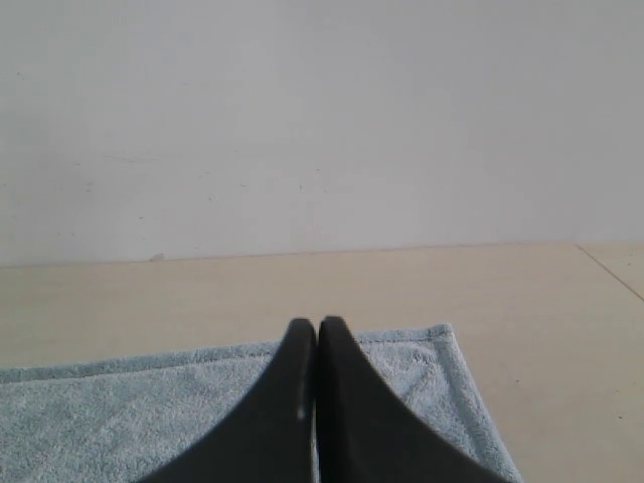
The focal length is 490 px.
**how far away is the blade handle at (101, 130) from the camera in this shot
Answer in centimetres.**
I can't see the blade handle here.

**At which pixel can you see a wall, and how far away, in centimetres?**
(322, 121), 65.5 cm

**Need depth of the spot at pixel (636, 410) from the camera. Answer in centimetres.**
40.8 cm.

